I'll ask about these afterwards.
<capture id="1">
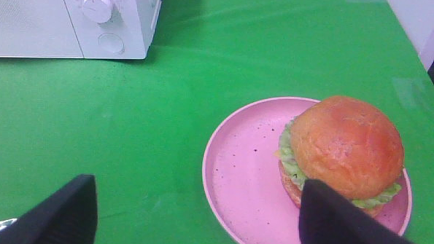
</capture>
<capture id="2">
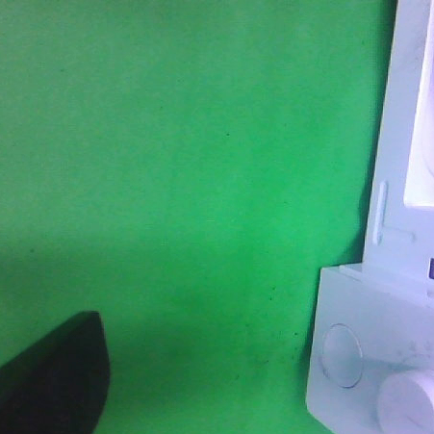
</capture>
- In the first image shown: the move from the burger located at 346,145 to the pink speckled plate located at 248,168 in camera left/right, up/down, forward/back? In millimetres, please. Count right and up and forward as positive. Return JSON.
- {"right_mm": -65, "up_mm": -39, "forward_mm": 115}
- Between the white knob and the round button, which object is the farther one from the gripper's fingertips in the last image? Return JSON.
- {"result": "round button"}
